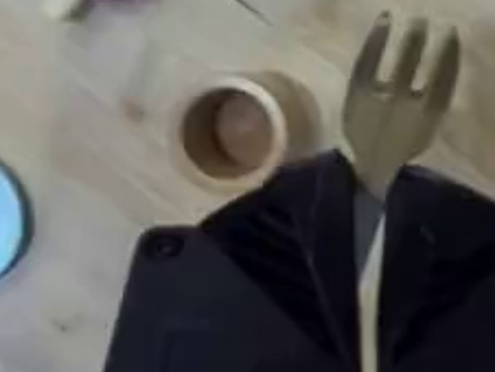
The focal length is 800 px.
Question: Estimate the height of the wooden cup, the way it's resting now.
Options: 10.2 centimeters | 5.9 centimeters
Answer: 5.9 centimeters

